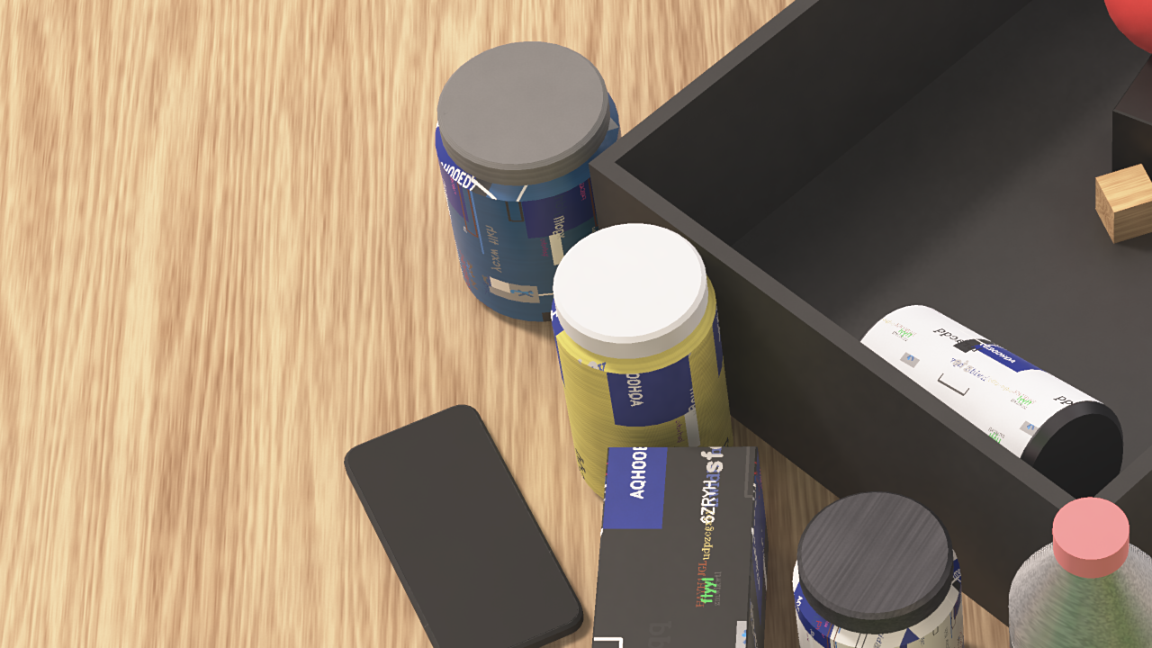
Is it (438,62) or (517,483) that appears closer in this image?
(517,483)

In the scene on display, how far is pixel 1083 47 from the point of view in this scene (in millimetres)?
1838

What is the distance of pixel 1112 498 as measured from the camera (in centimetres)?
152.5

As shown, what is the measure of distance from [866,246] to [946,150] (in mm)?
71

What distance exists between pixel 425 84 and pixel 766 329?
315 mm

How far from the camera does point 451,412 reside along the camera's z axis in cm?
173.1

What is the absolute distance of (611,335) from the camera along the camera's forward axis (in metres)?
1.594

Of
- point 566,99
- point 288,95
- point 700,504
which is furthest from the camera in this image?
point 288,95

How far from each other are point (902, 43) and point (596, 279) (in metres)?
0.261

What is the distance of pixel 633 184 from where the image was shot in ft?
5.443

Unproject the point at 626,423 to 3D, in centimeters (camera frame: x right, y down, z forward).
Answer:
(2.3, 4.4, 163.4)

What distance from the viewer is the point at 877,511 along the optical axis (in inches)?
61.30

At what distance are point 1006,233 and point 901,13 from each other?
0.118 meters

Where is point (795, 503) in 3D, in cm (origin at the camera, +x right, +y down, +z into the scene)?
(10.1, 8.2, 168.8)

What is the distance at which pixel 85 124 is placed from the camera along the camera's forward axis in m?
1.882

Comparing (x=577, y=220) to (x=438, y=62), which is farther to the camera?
(x=438, y=62)

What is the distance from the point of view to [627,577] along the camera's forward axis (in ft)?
5.181
